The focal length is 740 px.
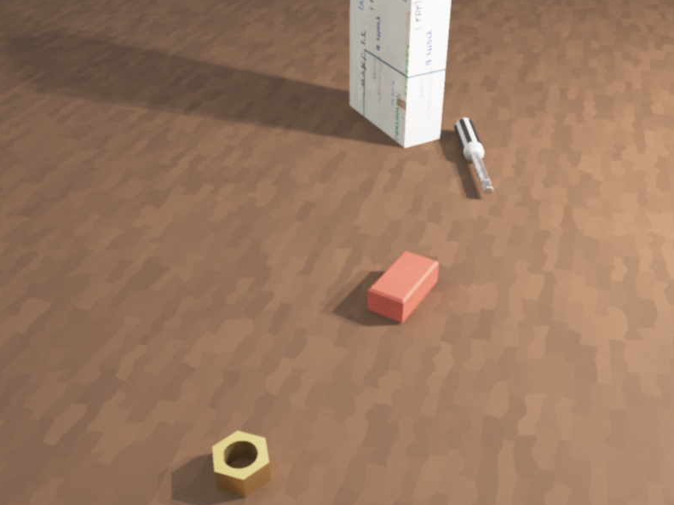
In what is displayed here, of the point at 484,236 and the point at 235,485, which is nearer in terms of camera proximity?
the point at 235,485

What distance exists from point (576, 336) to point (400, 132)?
0.262 meters

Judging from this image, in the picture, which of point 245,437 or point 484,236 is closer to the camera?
point 245,437

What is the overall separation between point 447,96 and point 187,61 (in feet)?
0.938

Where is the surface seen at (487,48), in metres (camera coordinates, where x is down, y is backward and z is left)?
(-0.228, -0.826, -0.168)

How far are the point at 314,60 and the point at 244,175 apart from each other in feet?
0.838

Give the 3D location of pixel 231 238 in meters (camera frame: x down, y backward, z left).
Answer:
(-0.010, -0.525, 0.075)

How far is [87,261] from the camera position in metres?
0.505

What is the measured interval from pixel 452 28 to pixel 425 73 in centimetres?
30.8

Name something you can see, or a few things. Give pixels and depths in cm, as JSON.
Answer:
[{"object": "nut", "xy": [238, 451], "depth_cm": 36.4}, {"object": "screwdriver", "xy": [473, 151], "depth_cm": 60.2}, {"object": "block", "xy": [402, 286], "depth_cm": 45.0}]

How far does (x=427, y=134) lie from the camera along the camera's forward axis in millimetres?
637

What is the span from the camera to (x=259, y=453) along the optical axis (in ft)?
1.161

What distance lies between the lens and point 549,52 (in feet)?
2.670

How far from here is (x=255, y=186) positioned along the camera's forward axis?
22.97 inches

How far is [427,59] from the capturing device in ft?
1.955

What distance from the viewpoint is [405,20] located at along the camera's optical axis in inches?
22.70

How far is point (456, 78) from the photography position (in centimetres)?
75.6

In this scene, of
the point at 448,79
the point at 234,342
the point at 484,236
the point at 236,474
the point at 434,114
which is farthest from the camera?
the point at 448,79
